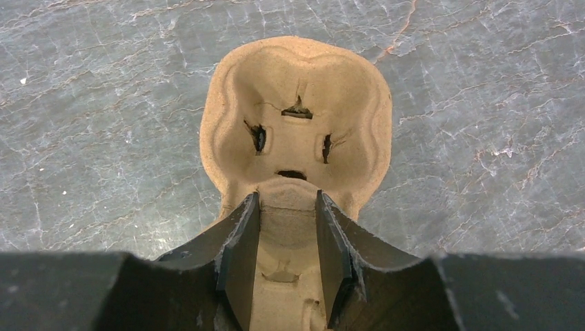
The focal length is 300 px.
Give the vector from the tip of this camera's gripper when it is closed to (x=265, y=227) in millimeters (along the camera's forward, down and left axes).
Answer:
(3, 14, 11)

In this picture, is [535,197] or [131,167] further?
[535,197]

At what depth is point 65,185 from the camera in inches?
9.44

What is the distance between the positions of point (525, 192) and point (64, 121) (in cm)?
41.2

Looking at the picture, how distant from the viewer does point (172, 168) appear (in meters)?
0.248

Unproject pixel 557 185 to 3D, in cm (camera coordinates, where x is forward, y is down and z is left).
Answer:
(28.1, 1.8, -25.3)

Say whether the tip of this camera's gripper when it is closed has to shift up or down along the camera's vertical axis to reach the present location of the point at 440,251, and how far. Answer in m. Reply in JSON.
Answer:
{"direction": "down", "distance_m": 0.060}

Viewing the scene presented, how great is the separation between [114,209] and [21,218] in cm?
7.1

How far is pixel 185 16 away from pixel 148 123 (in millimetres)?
97

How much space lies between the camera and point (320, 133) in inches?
8.01

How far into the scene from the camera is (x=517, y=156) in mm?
278

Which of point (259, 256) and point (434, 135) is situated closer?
point (259, 256)

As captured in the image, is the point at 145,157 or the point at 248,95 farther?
the point at 145,157

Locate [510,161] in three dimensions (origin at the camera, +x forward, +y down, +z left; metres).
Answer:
(0.278, -0.005, -0.206)

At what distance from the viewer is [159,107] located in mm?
249

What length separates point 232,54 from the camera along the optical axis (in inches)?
6.57

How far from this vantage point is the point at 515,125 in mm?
280

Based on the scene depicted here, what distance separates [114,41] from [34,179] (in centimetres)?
13.0

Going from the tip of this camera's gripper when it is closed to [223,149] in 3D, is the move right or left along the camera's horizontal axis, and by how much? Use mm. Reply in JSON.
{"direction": "left", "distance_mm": 34}

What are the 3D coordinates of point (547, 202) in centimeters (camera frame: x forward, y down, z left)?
(28.0, 3.4, -24.3)

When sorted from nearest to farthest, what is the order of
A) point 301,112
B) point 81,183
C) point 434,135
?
1. point 301,112
2. point 81,183
3. point 434,135

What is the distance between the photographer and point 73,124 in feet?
0.795

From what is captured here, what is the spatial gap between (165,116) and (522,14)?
348 mm

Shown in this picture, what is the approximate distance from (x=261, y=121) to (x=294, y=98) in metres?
0.027

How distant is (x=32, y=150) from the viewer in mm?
239

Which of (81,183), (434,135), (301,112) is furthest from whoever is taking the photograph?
(434,135)

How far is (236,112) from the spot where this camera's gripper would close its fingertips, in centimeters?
5.6
